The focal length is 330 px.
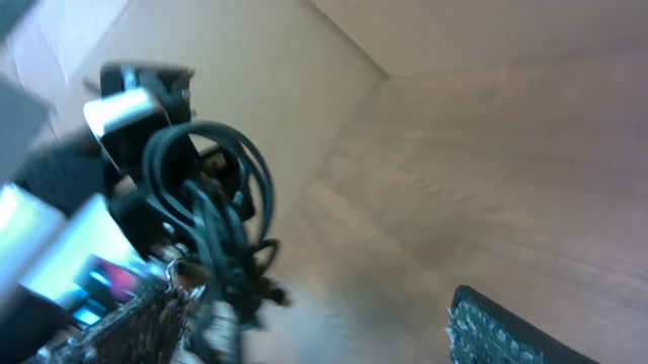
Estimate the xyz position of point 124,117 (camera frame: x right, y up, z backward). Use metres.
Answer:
(-0.118, 0.037, -0.195)

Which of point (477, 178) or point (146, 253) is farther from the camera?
point (477, 178)

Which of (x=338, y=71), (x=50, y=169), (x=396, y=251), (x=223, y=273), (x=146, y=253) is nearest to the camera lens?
(x=223, y=273)

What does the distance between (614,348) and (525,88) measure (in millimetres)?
379

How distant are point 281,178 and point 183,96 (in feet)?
2.400

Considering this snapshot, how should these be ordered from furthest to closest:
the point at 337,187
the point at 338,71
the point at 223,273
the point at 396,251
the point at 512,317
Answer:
the point at 338,71, the point at 337,187, the point at 396,251, the point at 223,273, the point at 512,317

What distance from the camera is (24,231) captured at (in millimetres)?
296

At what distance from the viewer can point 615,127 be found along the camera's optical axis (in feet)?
1.191

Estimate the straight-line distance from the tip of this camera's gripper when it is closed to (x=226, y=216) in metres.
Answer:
0.132

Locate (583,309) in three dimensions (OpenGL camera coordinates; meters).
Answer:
(0.238, -0.118, -0.296)

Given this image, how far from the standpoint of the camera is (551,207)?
0.372 m

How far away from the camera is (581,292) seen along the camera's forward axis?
0.998ft

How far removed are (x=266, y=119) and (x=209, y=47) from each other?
0.811 ft

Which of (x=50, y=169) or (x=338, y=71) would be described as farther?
(x=338, y=71)

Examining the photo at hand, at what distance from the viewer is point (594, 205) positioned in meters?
0.336

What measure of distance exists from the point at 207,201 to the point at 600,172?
0.398m

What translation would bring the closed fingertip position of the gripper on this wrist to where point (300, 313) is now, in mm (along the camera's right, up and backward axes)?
(-43, -240, -577)

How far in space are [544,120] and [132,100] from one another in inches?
19.21

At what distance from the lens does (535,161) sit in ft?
1.386

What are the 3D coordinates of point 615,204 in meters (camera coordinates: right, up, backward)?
(0.290, -0.024, -0.322)

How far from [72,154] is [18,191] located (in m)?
0.059

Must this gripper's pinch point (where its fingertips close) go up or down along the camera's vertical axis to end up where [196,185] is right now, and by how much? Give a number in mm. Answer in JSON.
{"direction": "up", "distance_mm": 31}

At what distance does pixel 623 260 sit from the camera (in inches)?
11.53

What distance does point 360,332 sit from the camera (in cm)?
50.6

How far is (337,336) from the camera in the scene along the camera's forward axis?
1.780 ft

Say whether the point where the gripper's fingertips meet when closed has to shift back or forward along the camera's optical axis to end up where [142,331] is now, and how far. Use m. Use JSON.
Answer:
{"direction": "back", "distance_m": 0.024}
